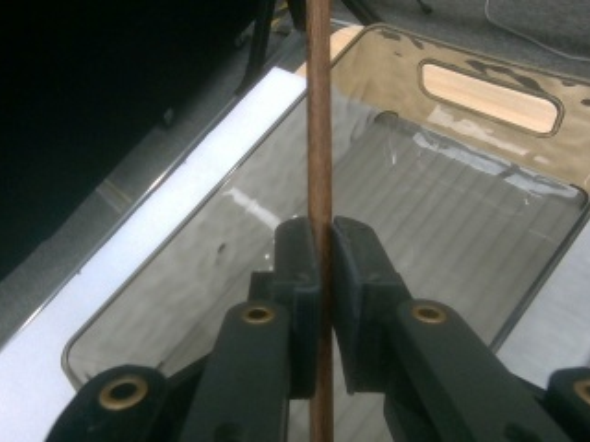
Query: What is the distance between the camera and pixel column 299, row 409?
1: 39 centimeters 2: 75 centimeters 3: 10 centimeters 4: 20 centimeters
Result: 4: 20 centimeters
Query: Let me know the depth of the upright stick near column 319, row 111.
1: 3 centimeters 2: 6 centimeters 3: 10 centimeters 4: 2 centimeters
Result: 3: 10 centimeters
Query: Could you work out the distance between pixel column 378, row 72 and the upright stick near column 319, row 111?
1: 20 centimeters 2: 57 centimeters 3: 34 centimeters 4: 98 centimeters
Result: 1: 20 centimeters
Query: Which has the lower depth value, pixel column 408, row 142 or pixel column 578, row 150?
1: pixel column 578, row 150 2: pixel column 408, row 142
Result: 1: pixel column 578, row 150
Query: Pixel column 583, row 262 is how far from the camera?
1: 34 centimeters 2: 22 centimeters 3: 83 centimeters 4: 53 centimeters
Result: 2: 22 centimeters
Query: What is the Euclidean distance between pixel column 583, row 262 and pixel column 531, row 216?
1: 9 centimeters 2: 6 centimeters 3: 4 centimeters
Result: 3: 4 centimeters
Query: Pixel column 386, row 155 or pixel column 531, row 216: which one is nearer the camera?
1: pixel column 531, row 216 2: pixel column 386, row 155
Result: 1: pixel column 531, row 216
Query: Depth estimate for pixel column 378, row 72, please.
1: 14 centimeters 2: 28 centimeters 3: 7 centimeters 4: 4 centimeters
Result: 2: 28 centimeters
